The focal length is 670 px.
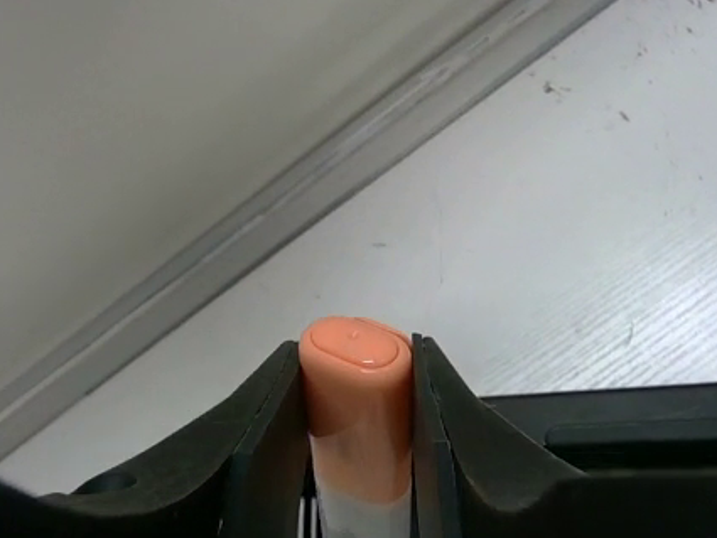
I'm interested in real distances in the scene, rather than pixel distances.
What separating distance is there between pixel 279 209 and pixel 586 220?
0.181m

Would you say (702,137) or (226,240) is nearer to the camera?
(702,137)

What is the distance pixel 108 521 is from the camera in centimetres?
4.4

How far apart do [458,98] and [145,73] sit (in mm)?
178

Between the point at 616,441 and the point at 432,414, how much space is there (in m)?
0.109

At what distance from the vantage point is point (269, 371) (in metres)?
0.123

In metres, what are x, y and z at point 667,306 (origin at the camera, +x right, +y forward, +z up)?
(0.149, 0.314, -0.018)

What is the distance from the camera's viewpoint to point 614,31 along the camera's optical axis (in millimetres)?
371

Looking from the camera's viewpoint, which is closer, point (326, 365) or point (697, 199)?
point (326, 365)

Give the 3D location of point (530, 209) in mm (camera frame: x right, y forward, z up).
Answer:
(92, 353, 31)

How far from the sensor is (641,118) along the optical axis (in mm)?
350

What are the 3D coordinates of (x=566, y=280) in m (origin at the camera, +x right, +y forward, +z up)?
(0.105, 0.334, -0.006)

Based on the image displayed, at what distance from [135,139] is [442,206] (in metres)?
0.165

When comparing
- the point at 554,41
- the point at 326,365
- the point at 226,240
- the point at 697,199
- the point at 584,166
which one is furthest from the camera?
the point at 226,240

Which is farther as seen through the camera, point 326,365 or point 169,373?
point 169,373

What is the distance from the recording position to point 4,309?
1.274ft

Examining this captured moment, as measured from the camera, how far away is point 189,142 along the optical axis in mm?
365

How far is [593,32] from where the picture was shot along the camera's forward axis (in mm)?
375

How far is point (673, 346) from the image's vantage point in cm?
30.7

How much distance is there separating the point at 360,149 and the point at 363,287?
91 millimetres

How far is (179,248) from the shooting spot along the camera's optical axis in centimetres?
42.9

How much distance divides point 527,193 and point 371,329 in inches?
9.55

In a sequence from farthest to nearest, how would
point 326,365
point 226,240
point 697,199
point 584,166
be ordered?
1. point 226,240
2. point 584,166
3. point 697,199
4. point 326,365
